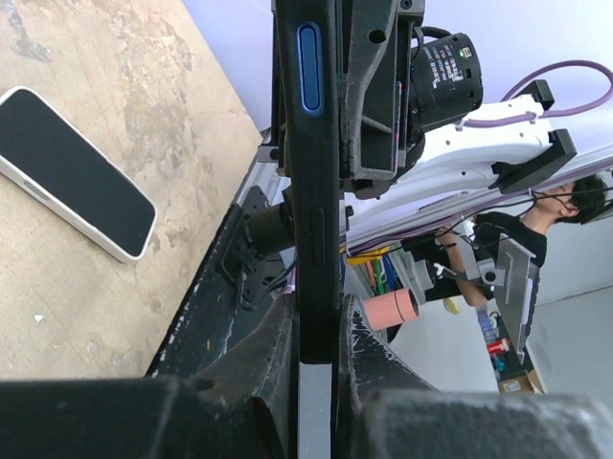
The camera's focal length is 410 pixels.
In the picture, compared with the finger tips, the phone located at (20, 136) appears higher.
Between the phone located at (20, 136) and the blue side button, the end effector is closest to the blue side button.
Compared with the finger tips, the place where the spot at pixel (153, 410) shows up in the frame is lower.
